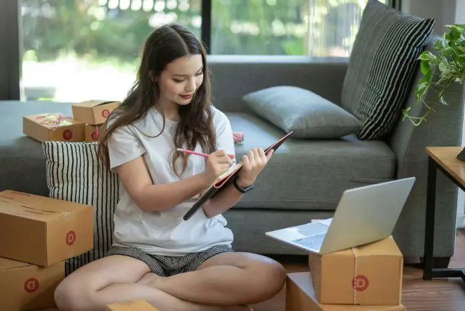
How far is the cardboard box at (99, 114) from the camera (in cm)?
406.1
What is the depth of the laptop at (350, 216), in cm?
283.0
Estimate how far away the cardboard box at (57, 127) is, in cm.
404.9
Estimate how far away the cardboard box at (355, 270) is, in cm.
284.2
